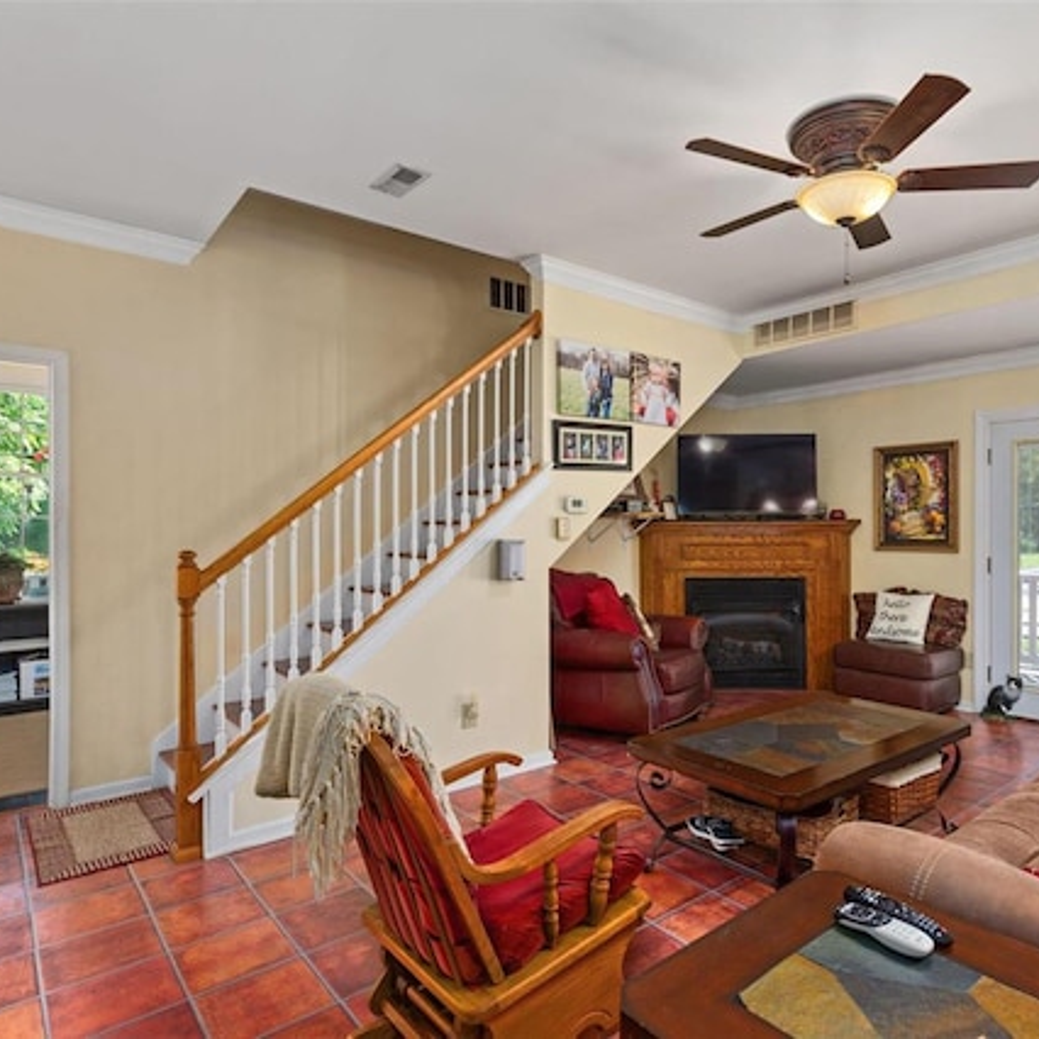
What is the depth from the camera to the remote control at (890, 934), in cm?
135.8
